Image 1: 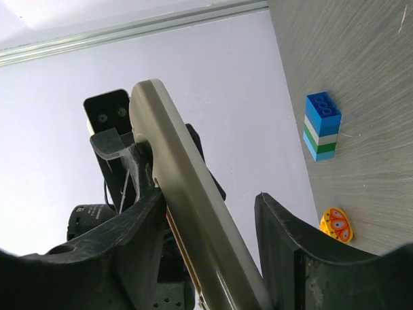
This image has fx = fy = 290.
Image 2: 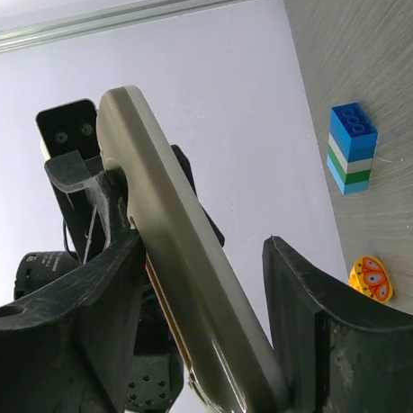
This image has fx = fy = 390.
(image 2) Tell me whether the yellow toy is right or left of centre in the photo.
Right.
